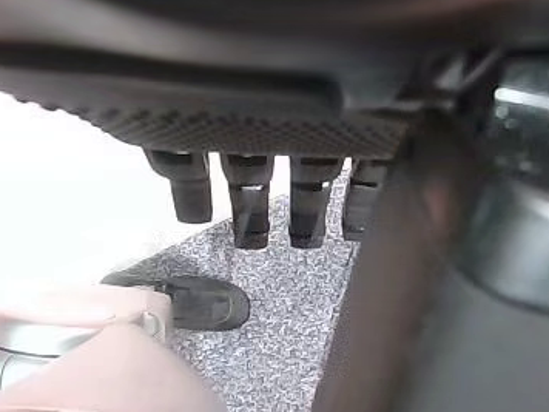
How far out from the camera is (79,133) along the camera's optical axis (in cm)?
59.7

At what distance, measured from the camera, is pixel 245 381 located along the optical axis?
56.7 centimetres

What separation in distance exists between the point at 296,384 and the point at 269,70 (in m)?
0.576

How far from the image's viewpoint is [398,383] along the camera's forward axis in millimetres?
56

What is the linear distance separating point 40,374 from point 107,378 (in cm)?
2.8

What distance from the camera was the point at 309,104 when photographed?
2.49 inches

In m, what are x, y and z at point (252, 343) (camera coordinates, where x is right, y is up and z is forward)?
(-0.029, -0.177, 0.578)

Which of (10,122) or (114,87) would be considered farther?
(10,122)

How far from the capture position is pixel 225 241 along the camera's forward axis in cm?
60.0

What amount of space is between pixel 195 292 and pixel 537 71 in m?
0.522

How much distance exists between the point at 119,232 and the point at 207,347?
18.1 cm

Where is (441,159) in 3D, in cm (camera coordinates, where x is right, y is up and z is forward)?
(2.0, 0.5, 5.6)

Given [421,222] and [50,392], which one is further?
[50,392]

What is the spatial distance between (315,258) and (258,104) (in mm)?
560

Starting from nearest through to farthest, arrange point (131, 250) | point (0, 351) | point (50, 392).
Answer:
point (50, 392)
point (0, 351)
point (131, 250)

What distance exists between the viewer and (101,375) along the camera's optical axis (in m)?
0.157

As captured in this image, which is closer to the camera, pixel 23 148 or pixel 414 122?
pixel 414 122

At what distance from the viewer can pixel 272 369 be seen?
57.6 centimetres

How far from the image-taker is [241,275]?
1.949 feet

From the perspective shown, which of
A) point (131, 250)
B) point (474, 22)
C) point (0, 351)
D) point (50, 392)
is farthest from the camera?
point (131, 250)

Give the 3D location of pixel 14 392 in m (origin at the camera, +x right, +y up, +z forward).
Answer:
(-0.085, -0.061, 0.144)

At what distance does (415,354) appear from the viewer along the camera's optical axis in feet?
0.179

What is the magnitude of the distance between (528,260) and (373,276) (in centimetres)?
2.0
